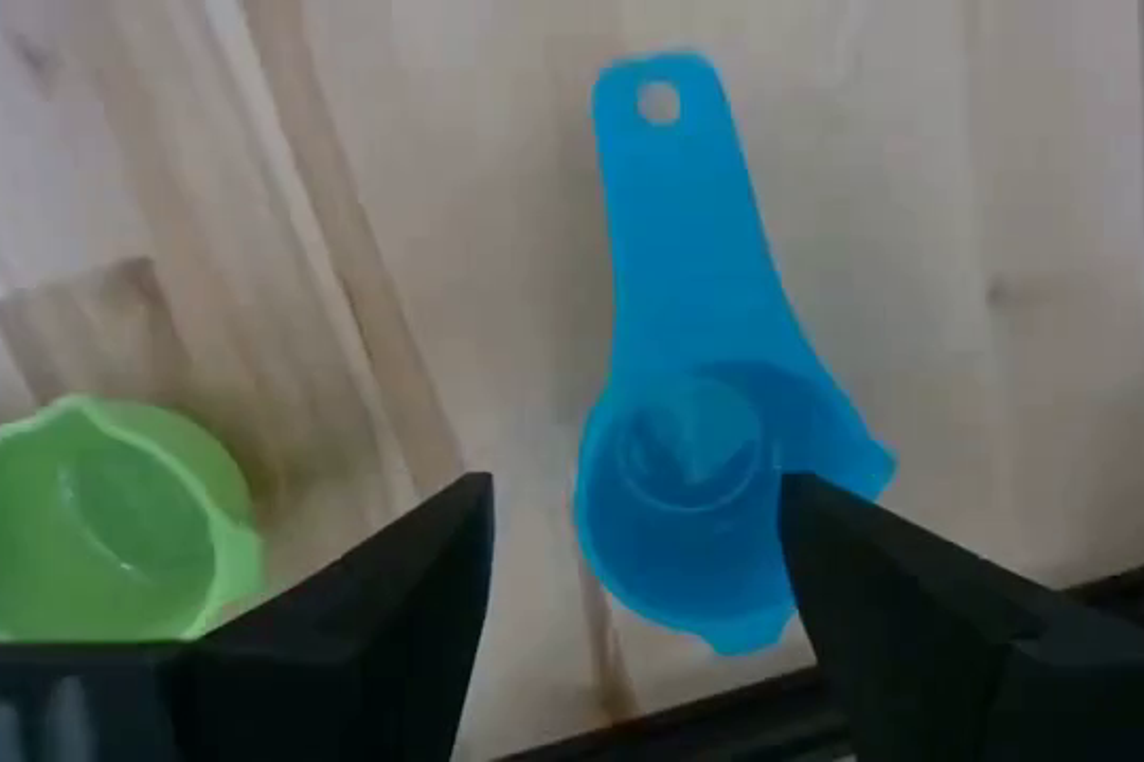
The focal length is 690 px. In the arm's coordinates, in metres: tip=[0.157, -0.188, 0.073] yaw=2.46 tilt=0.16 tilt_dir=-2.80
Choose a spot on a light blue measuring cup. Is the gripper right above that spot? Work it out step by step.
Light blue measuring cup: pixel (695, 487)
Where the gripper would land: (609, 421)
Gap right in the picture ~ 0.023 m
Gap up in the picture ~ -0.020 m
Picture right, in the arm's axes = (cos(yaw), sin(yaw)) = (cos(2.46), sin(2.46)) = (-0.777, 0.630)
Picture up, in the arm's axes = (-sin(yaw), cos(yaw)) = (-0.630, -0.777)
Move = gap right * picture right + gap up * picture up = 0.023 * (-0.777, 0.630) + (-0.020) * (-0.630, -0.777) = (-0.005, 0.030) m
New position = tip + move = (0.157, -0.188) + (-0.005, 0.030) = (0.152, -0.158) m
Distance to move = sqrt((-0.005)**2 + 0.030**2) = 0.030 m
Lined up (within 0.02 m)? 0.030 >= 0.02, so no
